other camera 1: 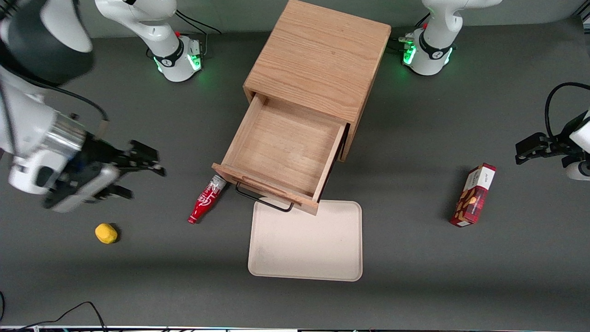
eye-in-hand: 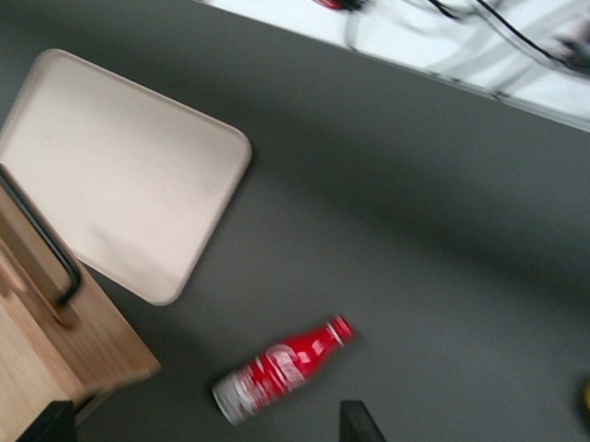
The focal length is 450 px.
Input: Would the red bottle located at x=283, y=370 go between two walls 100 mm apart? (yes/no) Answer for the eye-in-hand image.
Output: yes
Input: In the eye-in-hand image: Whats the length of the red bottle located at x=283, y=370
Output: 190 mm
